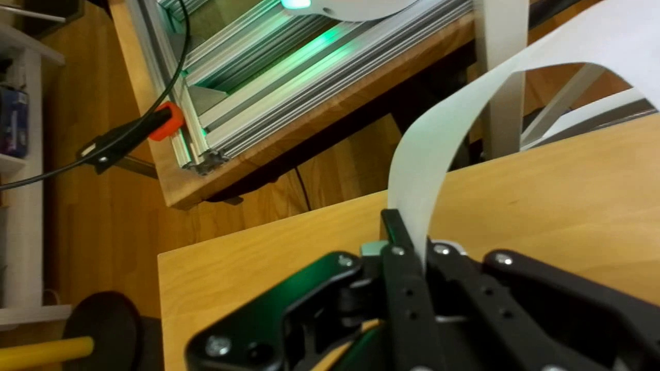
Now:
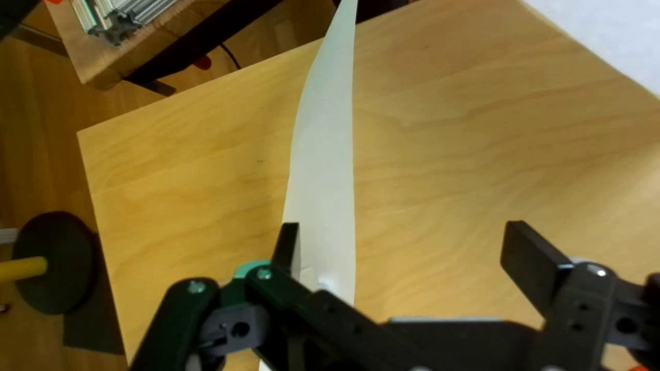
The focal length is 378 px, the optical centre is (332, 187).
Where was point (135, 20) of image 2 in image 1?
[224, 156]
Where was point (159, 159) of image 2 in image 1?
[232, 290]
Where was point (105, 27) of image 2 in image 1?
[197, 162]
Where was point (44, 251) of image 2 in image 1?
[93, 331]
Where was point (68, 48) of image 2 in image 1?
[159, 173]
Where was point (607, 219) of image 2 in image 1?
out of view
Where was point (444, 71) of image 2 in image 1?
[534, 229]
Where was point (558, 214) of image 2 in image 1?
out of view
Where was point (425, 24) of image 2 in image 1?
[511, 181]
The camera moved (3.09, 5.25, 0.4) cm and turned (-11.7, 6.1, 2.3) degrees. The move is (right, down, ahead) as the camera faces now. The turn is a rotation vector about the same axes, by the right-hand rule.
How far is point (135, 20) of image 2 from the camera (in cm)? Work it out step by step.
Same point in image 1: (224, 156)
Lens distortion: small
With the camera's turn undone = (224, 156) rotated by (11.7, -6.1, -2.3) degrees = (171, 79)
Shift in y = 79 - 20 = 59 px
Pixels from centre = 79 - 187 = -108 px
Depth = (focal length * move down - pixels from centre * move ahead) / shift = (378 * 5.25 - (-108) * 0.4) / 59 = (1984.5 - (-43.2)) / 59 = 2027.7 / 59 = 34.4 cm
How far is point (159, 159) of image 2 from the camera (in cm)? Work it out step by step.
Same point in image 1: (232, 290)
Lens distortion: small
With the camera's turn undone = (232, 290) rotated by (11.7, -6.1, -2.3) degrees = (195, 217)
Shift in y = 217 - 159 = 58 px
Pixels from centre = 217 - 187 = 30 px
Depth = (focal length * move down - pixels from centre * move ahead) / shift = (378 * 5.25 - 30 * 0.4) / 58 = (1984.5 - 12) / 58 = 1972.5 / 58 = 34.0 cm
